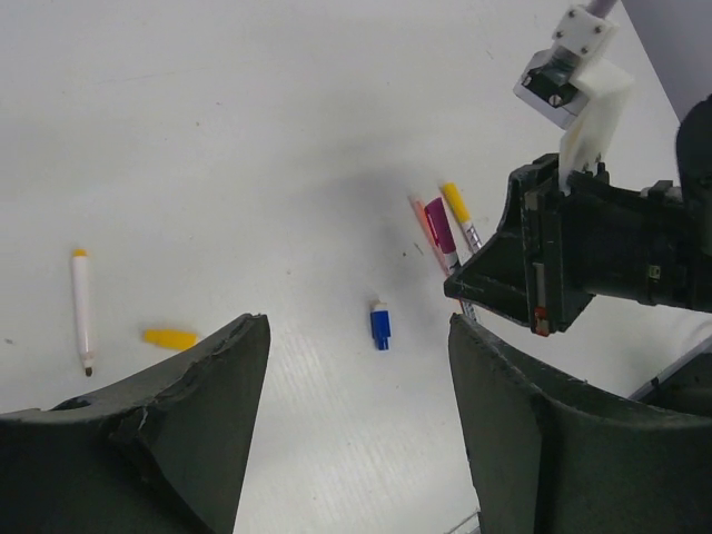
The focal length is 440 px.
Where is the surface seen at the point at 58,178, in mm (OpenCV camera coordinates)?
(-218, -68, 315)

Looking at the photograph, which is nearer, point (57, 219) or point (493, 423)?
point (493, 423)

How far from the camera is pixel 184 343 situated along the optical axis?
31.3 centimetres

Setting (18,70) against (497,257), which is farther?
(18,70)

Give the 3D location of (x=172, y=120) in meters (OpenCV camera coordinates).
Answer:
(-0.150, -0.123, 0.354)

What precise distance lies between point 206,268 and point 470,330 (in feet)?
0.86

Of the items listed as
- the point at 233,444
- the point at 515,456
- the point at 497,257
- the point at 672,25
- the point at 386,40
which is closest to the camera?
the point at 515,456

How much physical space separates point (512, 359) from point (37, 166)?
0.35 meters

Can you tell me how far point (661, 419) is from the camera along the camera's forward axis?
2.42 inches

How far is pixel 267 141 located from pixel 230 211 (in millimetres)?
73

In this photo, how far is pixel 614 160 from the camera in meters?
0.54

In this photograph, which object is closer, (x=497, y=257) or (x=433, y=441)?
(x=497, y=257)

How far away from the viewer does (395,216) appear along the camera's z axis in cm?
41.0

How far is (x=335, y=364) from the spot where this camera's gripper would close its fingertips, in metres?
0.22

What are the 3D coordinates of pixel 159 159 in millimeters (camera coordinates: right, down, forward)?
(-156, -89, 343)

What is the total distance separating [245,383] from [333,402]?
24.1cm

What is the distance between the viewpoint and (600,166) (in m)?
0.25

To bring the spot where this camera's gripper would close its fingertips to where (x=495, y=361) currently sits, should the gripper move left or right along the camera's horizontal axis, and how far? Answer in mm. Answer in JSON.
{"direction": "right", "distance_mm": 32}

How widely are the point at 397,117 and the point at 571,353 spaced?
0.30 metres

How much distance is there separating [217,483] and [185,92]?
348mm

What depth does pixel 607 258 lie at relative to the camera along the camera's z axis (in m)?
0.22

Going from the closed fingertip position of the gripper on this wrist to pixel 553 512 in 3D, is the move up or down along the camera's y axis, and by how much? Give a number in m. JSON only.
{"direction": "down", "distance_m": 0.022}

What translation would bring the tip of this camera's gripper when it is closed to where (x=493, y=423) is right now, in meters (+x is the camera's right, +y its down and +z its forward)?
(0.031, 0.017, -0.049)

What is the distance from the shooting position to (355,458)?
349 mm

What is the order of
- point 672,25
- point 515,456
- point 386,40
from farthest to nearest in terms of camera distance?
point 672,25 → point 386,40 → point 515,456

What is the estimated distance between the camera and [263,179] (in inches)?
14.60

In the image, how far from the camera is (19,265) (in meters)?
0.29
